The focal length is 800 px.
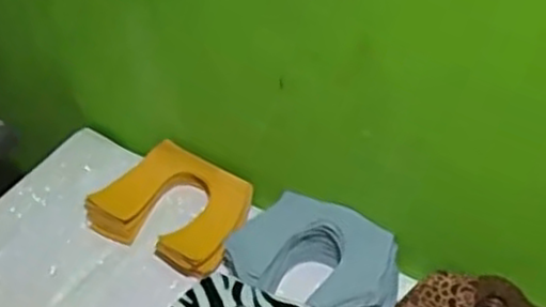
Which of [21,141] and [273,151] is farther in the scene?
[21,141]

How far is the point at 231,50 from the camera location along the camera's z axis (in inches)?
29.15

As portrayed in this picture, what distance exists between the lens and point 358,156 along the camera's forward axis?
28.61 inches

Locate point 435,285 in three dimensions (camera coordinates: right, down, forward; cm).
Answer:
(14.7, 12.1, 74.9)

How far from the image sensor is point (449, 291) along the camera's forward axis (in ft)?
2.432

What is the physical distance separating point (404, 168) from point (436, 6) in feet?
0.501

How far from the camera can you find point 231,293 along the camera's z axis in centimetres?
72.1

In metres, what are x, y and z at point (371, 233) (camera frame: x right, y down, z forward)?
(0.092, 0.077, 0.774)

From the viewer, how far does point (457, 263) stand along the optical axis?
2.452 feet

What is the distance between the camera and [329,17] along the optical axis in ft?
2.174

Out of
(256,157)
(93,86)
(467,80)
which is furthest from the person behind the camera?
(93,86)

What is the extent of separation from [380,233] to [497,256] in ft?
0.349

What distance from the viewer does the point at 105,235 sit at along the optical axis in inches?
32.21

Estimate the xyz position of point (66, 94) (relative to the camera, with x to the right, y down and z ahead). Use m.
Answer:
(-0.248, -0.071, 0.942)

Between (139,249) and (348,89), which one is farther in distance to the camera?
(139,249)

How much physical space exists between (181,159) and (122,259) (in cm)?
13.6

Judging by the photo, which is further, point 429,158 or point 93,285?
point 93,285

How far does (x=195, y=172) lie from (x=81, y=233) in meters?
0.141

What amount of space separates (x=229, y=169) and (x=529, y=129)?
0.310 metres

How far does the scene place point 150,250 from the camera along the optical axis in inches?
31.87

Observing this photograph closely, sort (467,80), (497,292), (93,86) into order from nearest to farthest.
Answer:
1. (467,80)
2. (497,292)
3. (93,86)

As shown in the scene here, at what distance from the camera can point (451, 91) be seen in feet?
2.177

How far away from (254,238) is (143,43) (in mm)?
227
